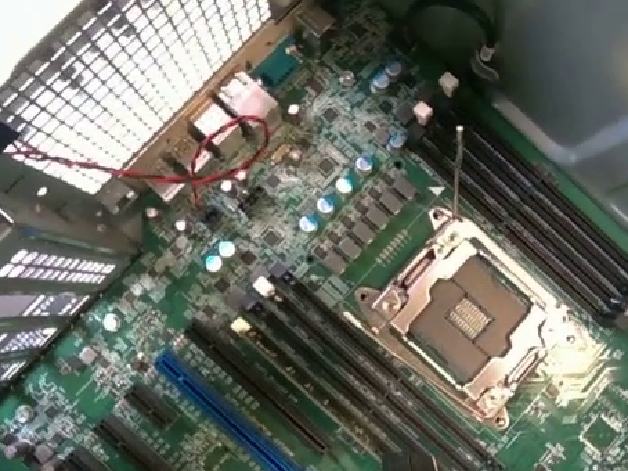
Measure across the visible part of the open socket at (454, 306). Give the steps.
True size: about 8.2 cm
Endpoints: (407, 266), (531, 370)
Size in the image = sqrt((531 - 407)^2 + (370 - 266)^2) = 162 px
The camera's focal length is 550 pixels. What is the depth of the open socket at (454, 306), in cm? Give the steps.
Distance from the camera = focal length * true size / size in the image = 550 * 8.2 / 162 = 27.8 cm
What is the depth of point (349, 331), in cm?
26.7
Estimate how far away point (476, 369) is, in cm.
27.4
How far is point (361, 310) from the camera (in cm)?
27.3
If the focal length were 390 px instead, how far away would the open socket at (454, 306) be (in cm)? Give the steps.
Distance from the camera = focal length * true size / size in the image = 390 * 8.2 / 162 = 19.7 cm
